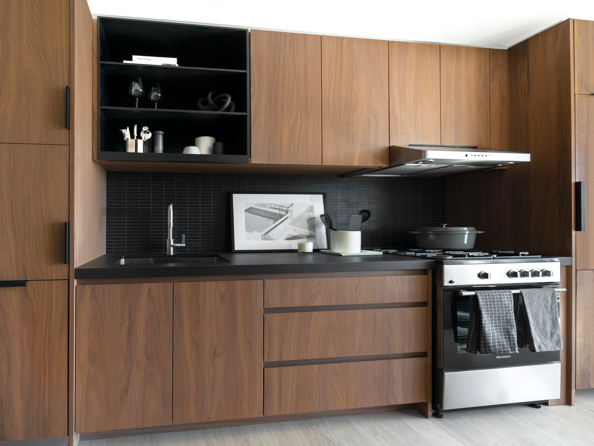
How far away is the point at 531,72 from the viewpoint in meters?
2.76

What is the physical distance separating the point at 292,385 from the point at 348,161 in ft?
4.31

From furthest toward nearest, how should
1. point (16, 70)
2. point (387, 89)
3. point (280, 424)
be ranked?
point (387, 89)
point (280, 424)
point (16, 70)

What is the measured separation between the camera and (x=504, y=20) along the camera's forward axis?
261 cm

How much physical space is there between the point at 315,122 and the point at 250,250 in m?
0.95

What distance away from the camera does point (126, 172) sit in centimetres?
292

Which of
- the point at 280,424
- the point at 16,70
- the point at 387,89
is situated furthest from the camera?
the point at 387,89

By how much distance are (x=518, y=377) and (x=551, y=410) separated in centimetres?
29

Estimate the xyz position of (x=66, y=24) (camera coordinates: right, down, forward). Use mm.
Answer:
(-1014, -869, 1997)

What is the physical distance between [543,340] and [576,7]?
5.98 feet

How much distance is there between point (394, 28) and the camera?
2757 mm

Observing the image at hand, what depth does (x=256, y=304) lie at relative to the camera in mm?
2202

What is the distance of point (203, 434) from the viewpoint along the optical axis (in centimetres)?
224

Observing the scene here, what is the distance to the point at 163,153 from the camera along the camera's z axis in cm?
260

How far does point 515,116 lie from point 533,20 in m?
0.57

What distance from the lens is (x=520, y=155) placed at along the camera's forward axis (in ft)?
8.63

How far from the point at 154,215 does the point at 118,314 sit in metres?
0.98

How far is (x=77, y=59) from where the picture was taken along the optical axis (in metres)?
2.05

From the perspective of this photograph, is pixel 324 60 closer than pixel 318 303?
No

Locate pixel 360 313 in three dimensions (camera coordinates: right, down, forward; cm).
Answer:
(33, 46, 231)

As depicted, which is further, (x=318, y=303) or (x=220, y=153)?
(x=220, y=153)

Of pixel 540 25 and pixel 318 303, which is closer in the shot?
pixel 318 303

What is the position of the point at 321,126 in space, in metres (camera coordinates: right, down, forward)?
(0.15, -0.57, 2.68)
